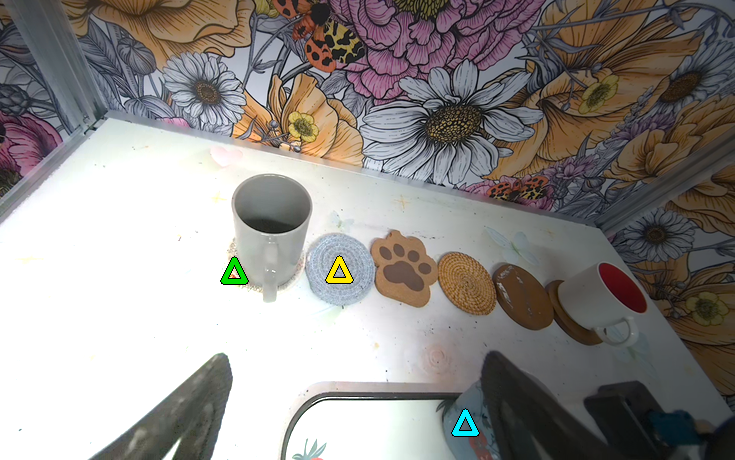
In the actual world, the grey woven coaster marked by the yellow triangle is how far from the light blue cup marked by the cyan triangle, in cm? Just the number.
21.9
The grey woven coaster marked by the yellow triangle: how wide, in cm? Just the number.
10.4
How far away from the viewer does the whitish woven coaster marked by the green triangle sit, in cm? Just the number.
33.5
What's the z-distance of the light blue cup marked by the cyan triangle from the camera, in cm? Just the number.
25.0
